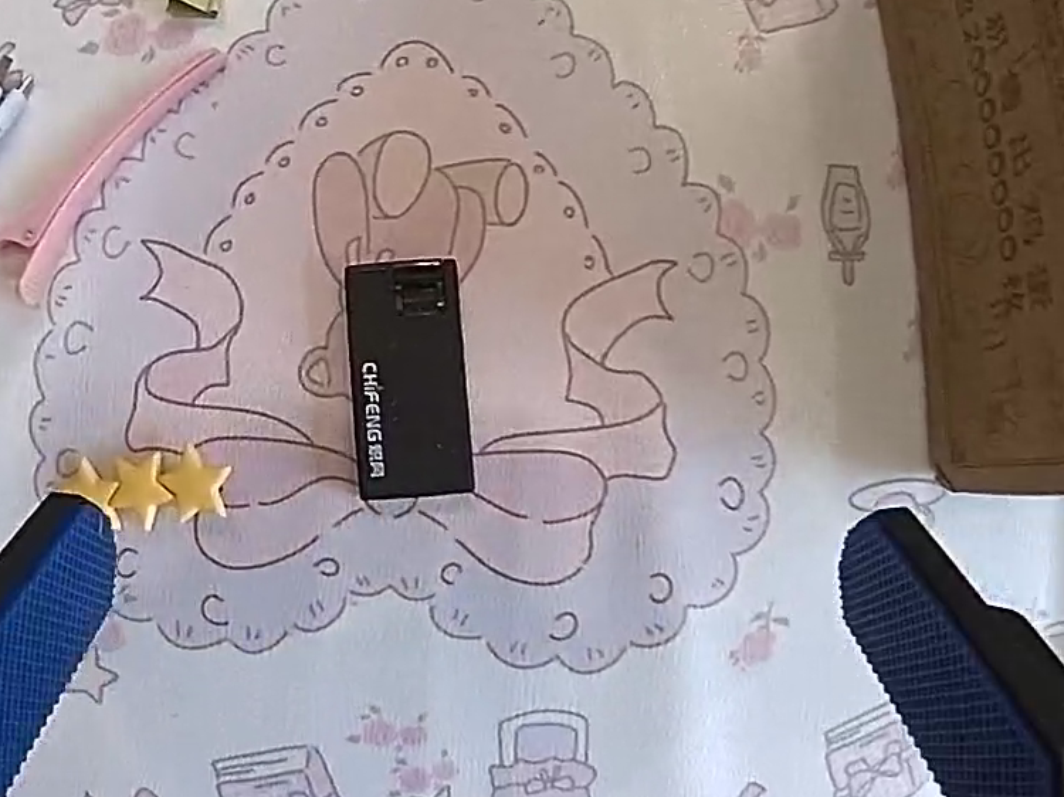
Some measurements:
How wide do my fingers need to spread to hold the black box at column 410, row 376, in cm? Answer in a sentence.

For the black box at column 410, row 376, the width is 3.1 centimeters.

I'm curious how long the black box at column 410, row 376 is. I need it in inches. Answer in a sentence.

At its longest, the black box at column 410, row 376 measures roughly 2.6 inches.

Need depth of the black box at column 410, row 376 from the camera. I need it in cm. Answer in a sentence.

From where the picture was taken, the black box at column 410, row 376 is about 23.9 centimeters away.

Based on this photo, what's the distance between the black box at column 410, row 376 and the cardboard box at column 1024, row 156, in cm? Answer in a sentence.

The segment joining the black box at column 410, row 376 and the cardboard box at column 1024, row 156 has a length of 18.0 centimeters.

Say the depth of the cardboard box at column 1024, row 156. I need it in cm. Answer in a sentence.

The distance between the lens and the cardboard box at column 1024, row 156 is 20.2 centimeters.

